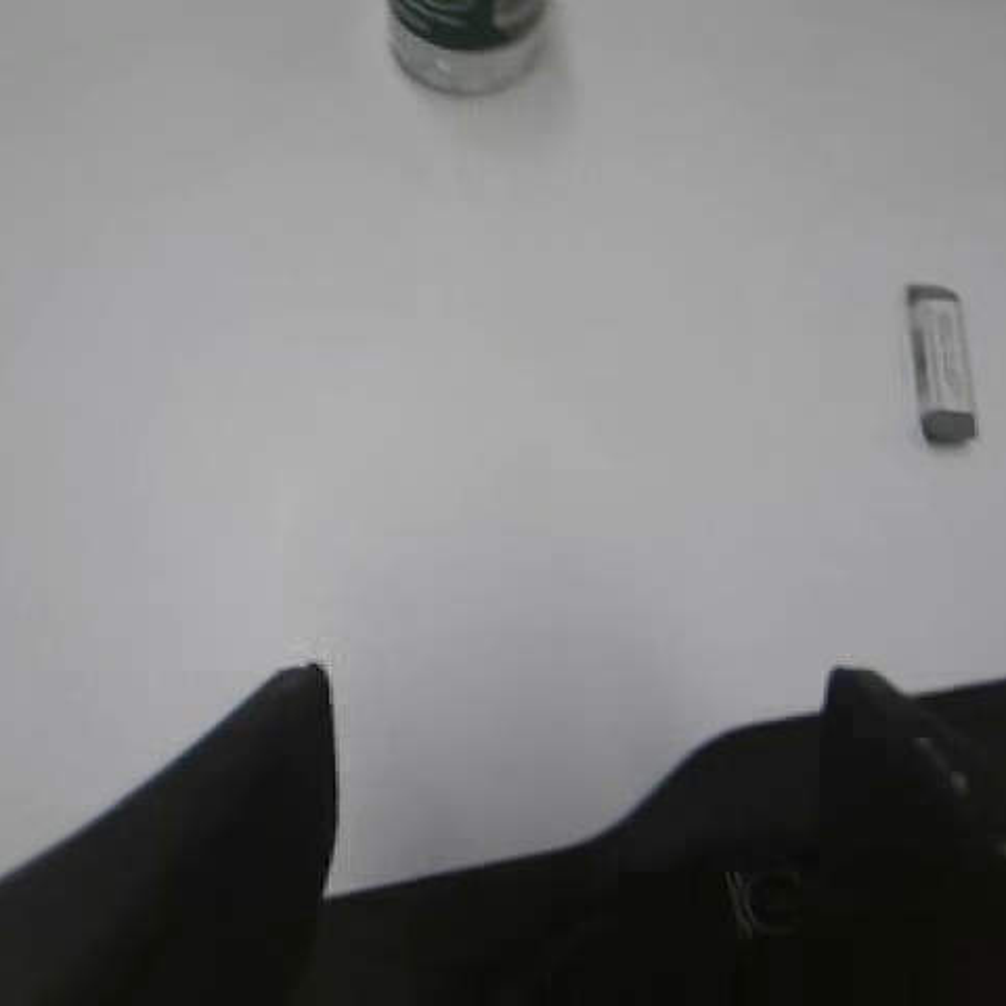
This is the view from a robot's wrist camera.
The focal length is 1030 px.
The eraser is roughly 0.02 metres across.
The estimated depth of the eraser from the camera is 0.36 metres.
